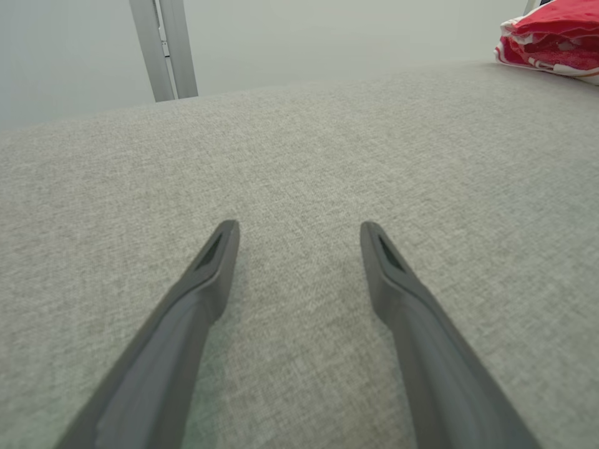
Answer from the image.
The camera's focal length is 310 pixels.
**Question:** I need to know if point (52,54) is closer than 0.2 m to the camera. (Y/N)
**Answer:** N

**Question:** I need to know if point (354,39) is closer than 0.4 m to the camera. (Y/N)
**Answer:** N

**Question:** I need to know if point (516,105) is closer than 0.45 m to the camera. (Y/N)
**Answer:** Y

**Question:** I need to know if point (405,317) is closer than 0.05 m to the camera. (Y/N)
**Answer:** N

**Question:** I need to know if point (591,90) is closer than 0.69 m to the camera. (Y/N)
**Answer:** Y

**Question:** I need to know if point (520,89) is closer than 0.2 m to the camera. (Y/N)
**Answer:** N

